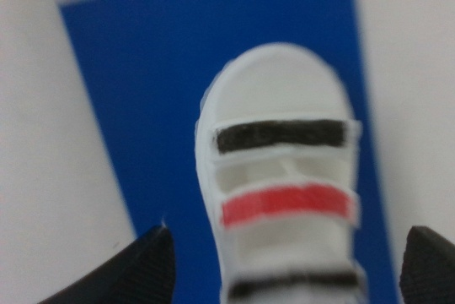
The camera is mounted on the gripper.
Getting the TCP in line with the shoe at 282,203 takes 0.2 cm left and 1.7 cm up.
The depth of the shoe at 282,203 is 11.5 cm.
